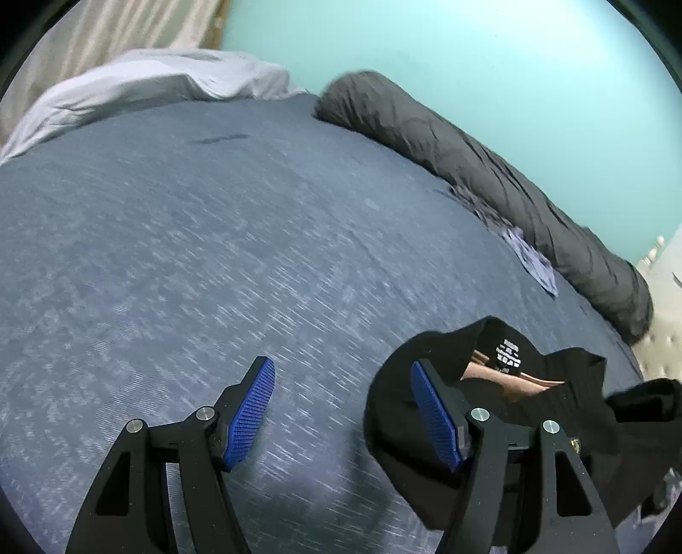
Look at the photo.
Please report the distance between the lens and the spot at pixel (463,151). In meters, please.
About 0.699 meters from the camera.
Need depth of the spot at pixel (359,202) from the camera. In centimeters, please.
Close to 40.5 centimeters.
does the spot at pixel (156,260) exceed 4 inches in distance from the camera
yes
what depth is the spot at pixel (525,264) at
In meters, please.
Roughly 0.580 meters.
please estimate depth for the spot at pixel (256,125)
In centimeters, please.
The camera is 51.2 centimeters from the spot at pixel (256,125).
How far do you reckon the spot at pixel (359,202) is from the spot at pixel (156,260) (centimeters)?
Straight line: 31.3 centimeters.
